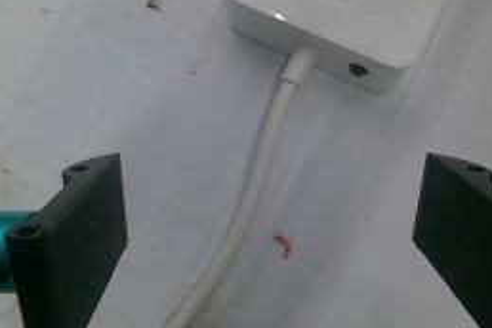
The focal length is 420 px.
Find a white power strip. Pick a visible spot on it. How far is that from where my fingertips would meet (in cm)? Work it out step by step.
Where the fingertips would meet: pixel (270, 203), depth ≈ 11.4 cm
White power strip: pixel (348, 0), depth ≈ 17.0 cm
Ahead = object depth − fingertip depth = 17.0 − 11.4 = 5.6 cm
Right of the fingertips ≈ 3.7 cm
Down from the fingertips ≈ -7.9 cm
Total distance = √(ahead² + right² + down²) = √(5.6² + 3.7² + (-7.9)²) = 10.4 cm
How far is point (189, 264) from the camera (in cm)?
18.8
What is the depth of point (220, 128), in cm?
19.6
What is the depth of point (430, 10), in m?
0.166
